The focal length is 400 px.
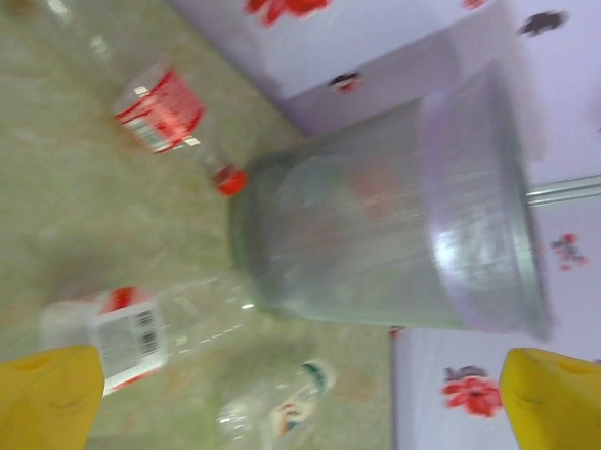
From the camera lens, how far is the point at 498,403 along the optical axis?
2.357 feet

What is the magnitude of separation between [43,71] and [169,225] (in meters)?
0.15

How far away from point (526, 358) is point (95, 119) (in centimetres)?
33.8

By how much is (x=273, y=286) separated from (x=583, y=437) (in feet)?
1.18

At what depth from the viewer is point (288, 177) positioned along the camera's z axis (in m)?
0.42

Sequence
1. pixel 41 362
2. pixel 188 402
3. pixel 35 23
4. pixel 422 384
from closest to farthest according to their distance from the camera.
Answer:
pixel 41 362, pixel 35 23, pixel 188 402, pixel 422 384

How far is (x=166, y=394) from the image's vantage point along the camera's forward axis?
0.34 meters

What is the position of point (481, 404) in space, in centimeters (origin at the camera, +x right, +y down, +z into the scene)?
(32.7, 32.4, 73.2)

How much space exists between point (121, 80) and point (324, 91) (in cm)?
28.3

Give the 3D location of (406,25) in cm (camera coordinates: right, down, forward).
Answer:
(11.9, -22.4, 44.4)

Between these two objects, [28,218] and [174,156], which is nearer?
[28,218]

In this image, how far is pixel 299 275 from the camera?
39.5cm

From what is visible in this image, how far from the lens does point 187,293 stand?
377 millimetres

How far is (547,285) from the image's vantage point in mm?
738

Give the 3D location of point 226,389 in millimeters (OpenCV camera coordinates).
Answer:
(-74, 163, 402)

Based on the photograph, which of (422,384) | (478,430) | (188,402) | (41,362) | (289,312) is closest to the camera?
(41,362)

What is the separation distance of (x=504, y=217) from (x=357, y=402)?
45.8cm

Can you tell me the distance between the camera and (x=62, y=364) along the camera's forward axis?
80mm

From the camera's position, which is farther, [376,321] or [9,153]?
[376,321]

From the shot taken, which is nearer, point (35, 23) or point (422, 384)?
point (35, 23)

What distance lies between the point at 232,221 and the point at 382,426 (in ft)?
1.60

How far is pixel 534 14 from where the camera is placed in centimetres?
42.8

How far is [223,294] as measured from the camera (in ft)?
1.37
